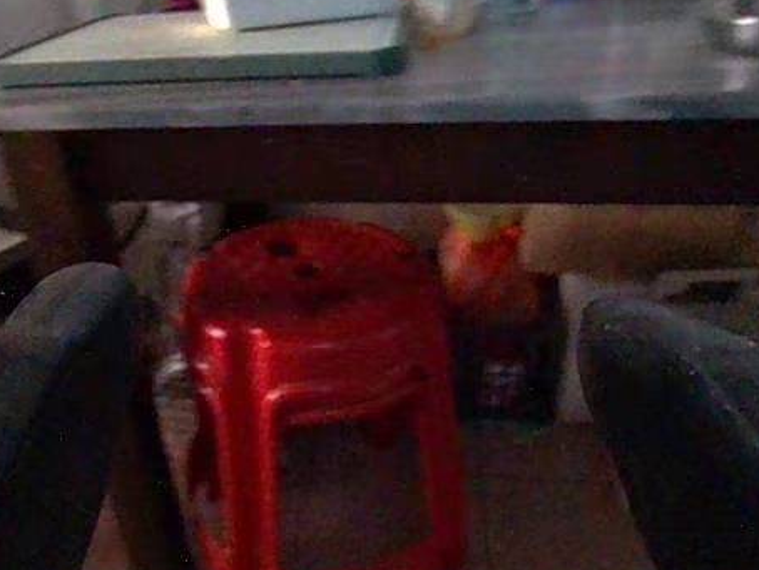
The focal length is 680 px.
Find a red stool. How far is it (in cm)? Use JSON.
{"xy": [315, 325], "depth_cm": 72.9}
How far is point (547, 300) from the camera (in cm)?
110.2
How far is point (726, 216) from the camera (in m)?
0.966
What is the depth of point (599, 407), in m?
0.095
